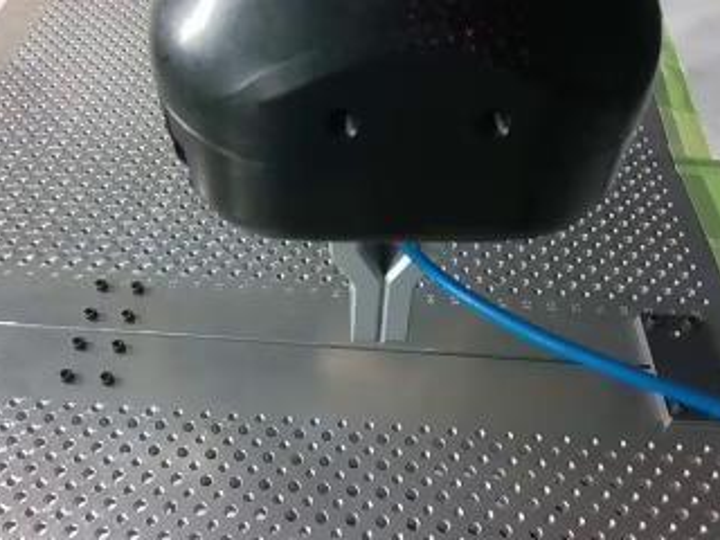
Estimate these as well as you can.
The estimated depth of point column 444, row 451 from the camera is 482 millimeters.
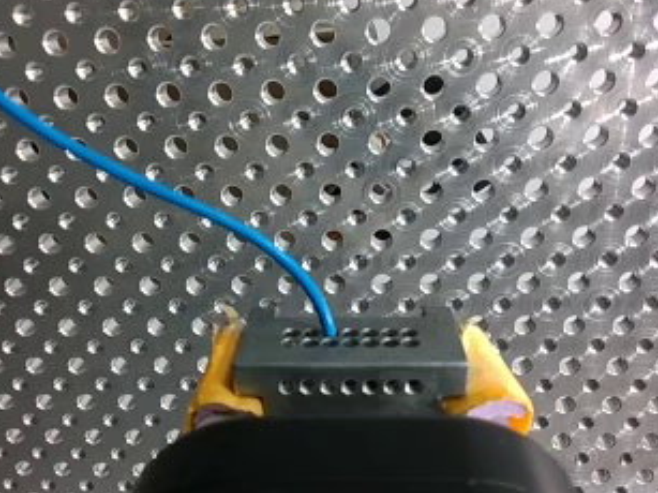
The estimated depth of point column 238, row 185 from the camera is 260 millimeters.
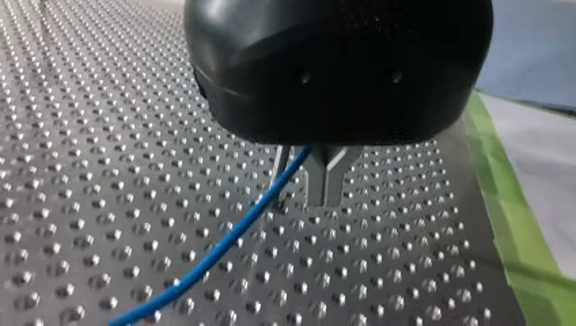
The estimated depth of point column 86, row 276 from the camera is 189 millimeters.
